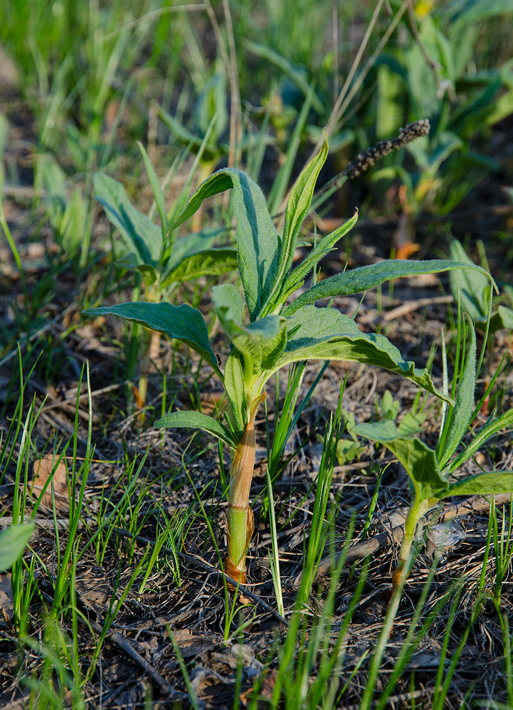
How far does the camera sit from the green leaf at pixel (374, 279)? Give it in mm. about 300 mm
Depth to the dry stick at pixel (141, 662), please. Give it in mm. about 318 mm
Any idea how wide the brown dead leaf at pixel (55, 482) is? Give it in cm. about 2.0 cm
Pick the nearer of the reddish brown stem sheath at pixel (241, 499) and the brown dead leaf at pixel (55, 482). the reddish brown stem sheath
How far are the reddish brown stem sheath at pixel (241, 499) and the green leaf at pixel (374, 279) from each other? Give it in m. about 0.115 m
